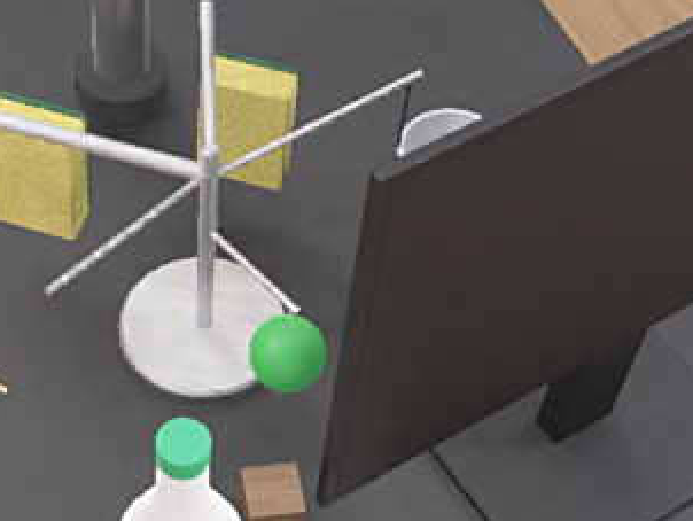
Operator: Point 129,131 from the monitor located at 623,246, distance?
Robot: 0.549 m
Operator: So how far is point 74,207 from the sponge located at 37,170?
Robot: 0.045 m
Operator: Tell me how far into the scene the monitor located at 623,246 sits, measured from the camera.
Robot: 0.986 m
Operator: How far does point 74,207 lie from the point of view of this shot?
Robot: 1.178 m
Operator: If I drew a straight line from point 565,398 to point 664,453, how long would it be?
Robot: 0.105 m
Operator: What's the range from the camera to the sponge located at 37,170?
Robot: 1.149 m
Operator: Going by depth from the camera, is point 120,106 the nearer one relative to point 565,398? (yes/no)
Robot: No
